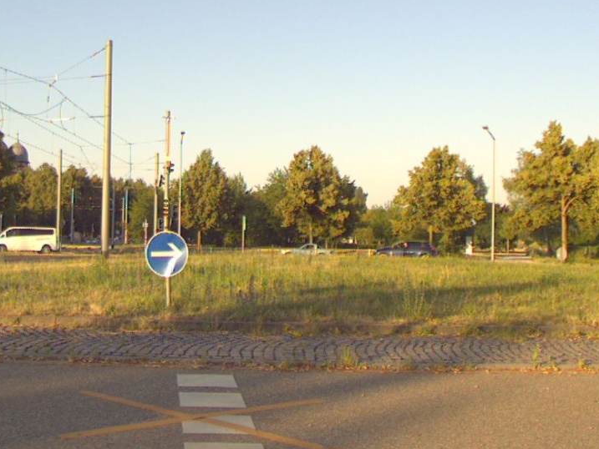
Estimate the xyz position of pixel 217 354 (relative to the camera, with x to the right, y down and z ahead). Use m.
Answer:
(-0.82, 1.23, 8.15)

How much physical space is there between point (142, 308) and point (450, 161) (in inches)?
2487

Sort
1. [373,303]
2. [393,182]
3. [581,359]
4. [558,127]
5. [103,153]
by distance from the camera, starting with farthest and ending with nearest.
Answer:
[393,182], [558,127], [103,153], [373,303], [581,359]

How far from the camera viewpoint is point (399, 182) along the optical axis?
71510mm

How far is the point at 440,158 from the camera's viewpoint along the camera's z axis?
69937 millimetres

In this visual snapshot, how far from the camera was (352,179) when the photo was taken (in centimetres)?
8040

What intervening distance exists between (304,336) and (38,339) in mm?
2940

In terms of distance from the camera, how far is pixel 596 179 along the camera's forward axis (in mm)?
63925

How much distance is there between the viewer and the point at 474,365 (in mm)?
8524

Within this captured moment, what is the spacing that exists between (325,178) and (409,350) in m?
63.6

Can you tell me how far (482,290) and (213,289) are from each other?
4355 mm

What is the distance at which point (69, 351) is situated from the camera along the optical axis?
792 centimetres

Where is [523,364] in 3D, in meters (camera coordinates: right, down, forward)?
(2.17, 1.34, 8.70)

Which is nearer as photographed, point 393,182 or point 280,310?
point 280,310

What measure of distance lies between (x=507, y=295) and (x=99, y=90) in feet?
73.9

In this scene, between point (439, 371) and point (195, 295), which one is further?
point (195, 295)

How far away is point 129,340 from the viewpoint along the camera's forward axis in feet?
27.9

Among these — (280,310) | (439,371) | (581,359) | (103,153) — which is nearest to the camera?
(439,371)

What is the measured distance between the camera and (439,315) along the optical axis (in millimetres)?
10931

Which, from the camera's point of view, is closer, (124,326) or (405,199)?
(124,326)

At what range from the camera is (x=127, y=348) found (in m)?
8.17

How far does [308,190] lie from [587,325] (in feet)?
193

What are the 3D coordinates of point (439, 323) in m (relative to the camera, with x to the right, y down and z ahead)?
(1.70, 1.19, 10.77)
